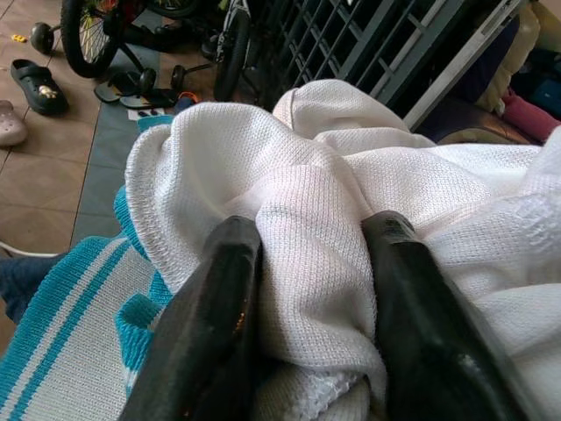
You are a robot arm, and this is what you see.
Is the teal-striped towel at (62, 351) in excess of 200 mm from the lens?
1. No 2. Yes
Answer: 1. No
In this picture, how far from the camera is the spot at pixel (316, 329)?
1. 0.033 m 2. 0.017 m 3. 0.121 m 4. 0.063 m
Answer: 4. 0.063 m
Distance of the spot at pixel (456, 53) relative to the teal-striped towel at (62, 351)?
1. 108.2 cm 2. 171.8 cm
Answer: 1. 108.2 cm
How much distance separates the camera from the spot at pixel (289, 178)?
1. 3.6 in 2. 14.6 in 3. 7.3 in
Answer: 1. 3.6 in
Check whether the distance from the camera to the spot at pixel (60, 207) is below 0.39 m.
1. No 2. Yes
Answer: 1. No
